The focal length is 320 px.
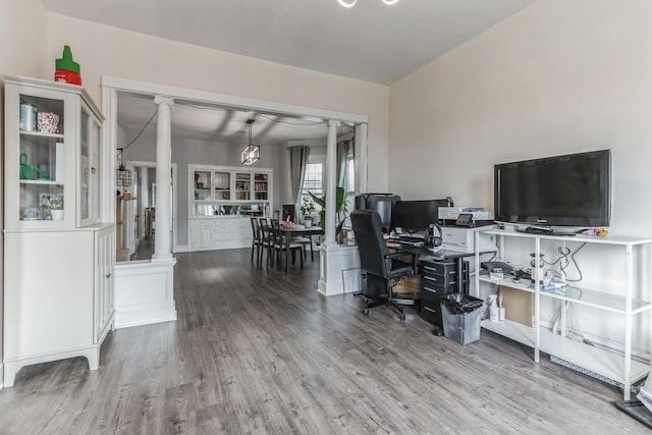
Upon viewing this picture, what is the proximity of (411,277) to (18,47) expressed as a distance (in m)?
4.22

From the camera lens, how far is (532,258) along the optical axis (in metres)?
2.95

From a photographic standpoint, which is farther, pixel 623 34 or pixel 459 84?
pixel 459 84

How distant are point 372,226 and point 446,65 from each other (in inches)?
87.3

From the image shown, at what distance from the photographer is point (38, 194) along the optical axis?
7.36 ft

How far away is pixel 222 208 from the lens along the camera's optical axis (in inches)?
337

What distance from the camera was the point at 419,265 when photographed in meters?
3.68

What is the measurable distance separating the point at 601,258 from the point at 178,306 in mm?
4162

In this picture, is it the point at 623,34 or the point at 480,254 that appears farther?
the point at 480,254

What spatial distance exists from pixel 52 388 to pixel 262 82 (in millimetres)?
3496

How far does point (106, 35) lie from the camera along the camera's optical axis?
318 centimetres

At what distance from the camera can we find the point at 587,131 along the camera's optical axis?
2555 mm

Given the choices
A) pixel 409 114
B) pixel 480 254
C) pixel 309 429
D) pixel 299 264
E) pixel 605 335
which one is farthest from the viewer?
pixel 299 264

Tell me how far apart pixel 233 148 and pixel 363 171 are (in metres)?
5.08

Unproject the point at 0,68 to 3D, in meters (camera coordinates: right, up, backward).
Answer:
(-2.11, 0.96, -2.07)

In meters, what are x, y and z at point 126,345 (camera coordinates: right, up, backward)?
(-1.71, -1.10, -2.74)

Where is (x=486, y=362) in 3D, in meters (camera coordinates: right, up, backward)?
(1.23, -1.11, -2.45)

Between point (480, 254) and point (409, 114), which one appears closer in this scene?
point (480, 254)

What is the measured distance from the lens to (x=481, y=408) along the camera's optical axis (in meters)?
1.89

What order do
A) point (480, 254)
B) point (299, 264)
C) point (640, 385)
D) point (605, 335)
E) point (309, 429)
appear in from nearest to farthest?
1. point (309, 429)
2. point (640, 385)
3. point (605, 335)
4. point (480, 254)
5. point (299, 264)

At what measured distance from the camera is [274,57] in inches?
153

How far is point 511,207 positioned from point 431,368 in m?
1.59

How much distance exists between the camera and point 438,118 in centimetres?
401
